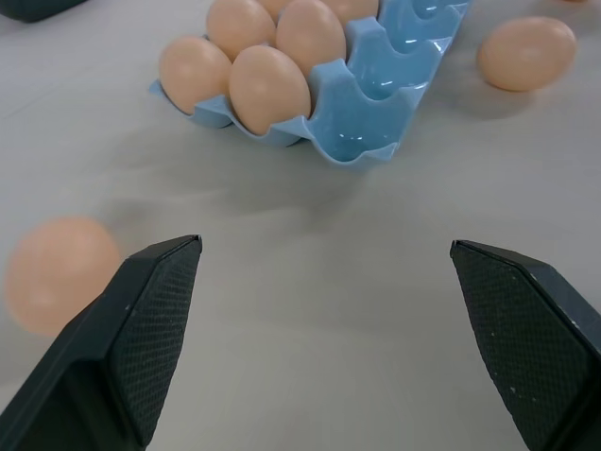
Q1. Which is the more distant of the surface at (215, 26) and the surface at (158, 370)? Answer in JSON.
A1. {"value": "surface at (215, 26)"}

